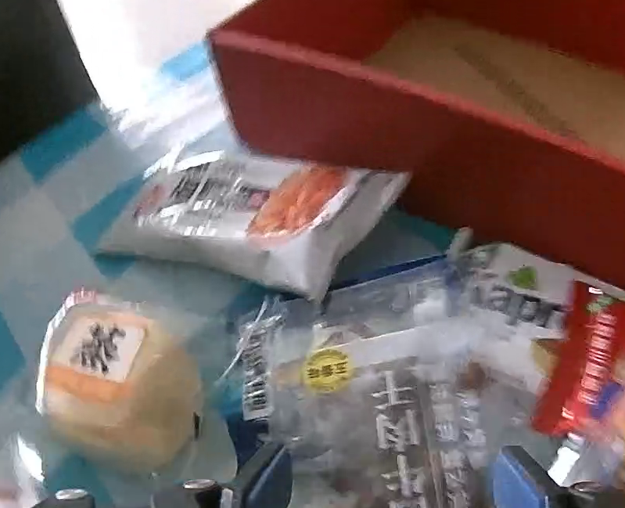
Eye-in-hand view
- measured depth of the spot at pixel (x=167, y=83): 36.5 centimetres.
- measured depth of the red box at (x=540, y=156): 18.5 centimetres.
- measured depth of the red packet at (x=598, y=365): 17.0 centimetres.
- measured depth of the grey-white snack bag at (x=260, y=214): 23.9 centimetres.
- measured depth of the round bun packet at (x=121, y=390): 18.7 centimetres.
- measured depth of the spot at pixel (x=300, y=73): 22.7 centimetres.
